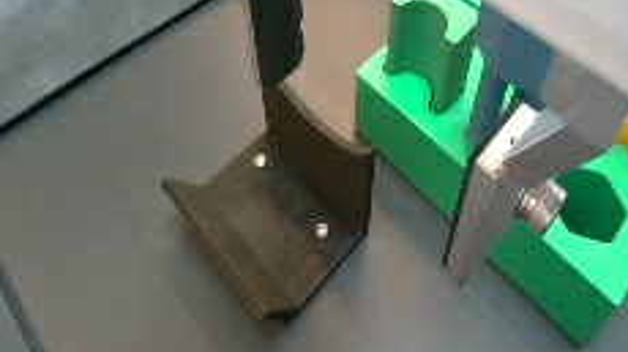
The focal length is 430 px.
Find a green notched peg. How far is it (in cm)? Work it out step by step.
Pixel: (430, 34)
Edge pixels: (388, 37), (471, 51)
Span in pixels = sqrt((471 - 388)^2 + (51 - 37)^2) = 84 px
True span: about 6.4 cm
Depth = focal length * true span / span in pixels = 430 * 6.4 / 84 = 32.8 cm
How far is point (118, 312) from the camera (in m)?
0.314
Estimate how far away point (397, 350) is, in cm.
30.4
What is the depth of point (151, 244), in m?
0.340
